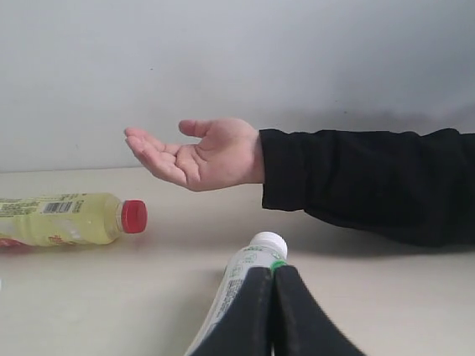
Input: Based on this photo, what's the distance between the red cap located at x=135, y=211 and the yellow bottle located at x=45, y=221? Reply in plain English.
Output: From the red cap located at x=135, y=211 to the yellow bottle located at x=45, y=221 it is 9.9 centimeters.
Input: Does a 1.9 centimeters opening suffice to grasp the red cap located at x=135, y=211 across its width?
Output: No.
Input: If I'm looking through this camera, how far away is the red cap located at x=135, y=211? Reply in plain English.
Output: The image puts the red cap located at x=135, y=211 at a depth of 49.7 centimeters.
